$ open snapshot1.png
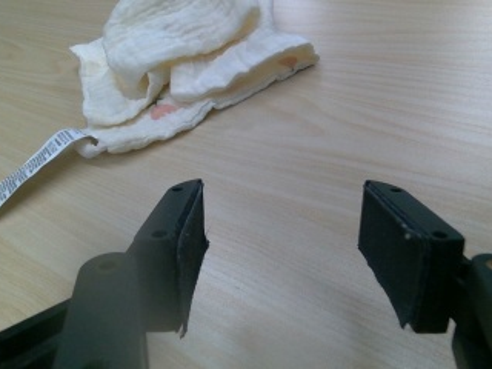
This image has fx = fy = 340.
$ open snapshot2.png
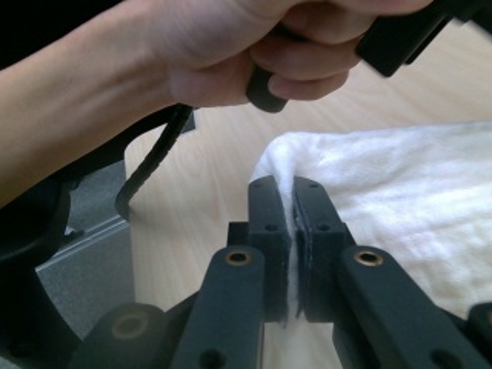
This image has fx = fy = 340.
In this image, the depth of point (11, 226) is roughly 24.5 cm.
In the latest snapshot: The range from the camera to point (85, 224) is 137.3 cm.
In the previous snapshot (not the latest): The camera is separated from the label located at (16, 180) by 19.6 cm.
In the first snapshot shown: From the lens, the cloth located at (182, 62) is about 22.5 cm away.
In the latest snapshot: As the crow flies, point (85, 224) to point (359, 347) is 148.1 cm.
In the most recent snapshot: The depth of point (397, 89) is 30.0 cm.
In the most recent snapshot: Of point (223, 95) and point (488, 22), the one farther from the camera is point (223, 95).
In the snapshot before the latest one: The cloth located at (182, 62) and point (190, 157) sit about 7.6 cm from each other.
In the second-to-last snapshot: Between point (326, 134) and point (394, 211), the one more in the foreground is point (394, 211).
